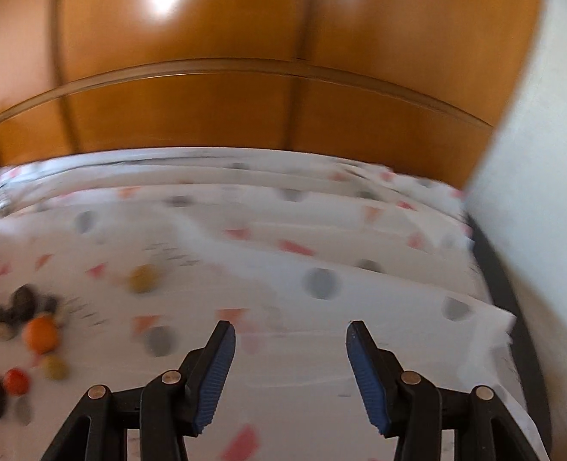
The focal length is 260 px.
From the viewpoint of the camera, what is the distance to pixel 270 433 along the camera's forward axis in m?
0.16

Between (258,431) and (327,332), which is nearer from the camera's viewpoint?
(258,431)

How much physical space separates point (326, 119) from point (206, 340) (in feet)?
1.08

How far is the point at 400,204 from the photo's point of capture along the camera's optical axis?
0.33m

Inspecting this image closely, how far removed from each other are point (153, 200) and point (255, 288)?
164mm

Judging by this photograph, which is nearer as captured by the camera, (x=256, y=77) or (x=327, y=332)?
(x=327, y=332)

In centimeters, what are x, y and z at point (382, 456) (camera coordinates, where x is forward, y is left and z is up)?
(14.6, -8.1, -18.4)

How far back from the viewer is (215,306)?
9.20 inches

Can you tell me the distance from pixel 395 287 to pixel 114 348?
0.864ft

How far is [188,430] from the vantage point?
0.06 m

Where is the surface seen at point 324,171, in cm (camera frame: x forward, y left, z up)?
(39.1, -6.1, 9.0)

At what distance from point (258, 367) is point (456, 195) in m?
0.33

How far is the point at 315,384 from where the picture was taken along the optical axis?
19.1cm

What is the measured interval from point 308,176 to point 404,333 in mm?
255

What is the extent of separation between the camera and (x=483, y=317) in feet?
0.62

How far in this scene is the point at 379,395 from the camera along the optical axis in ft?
0.21

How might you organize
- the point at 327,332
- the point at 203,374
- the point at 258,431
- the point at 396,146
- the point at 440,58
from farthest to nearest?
the point at 396,146 > the point at 440,58 > the point at 327,332 > the point at 258,431 > the point at 203,374

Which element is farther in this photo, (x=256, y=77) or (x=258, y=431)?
(x=256, y=77)

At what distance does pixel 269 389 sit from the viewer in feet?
0.61

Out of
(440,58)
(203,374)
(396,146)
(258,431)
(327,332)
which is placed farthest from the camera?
(396,146)

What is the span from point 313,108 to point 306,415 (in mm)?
371

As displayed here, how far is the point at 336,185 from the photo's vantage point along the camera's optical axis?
37.8 cm

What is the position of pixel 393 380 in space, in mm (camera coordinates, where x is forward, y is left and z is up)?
(69, -35, -47)
